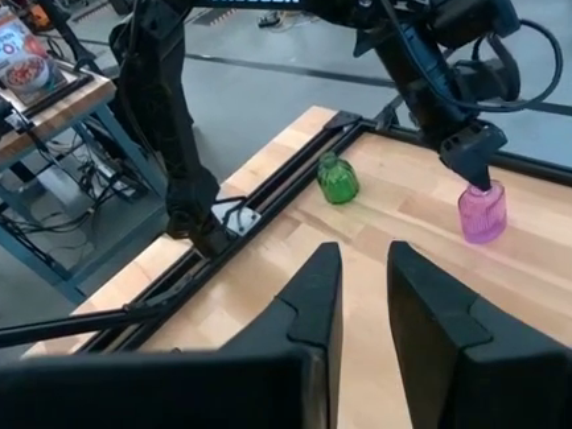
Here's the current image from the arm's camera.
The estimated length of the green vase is 0.09 m.
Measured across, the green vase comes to 0.06 m.
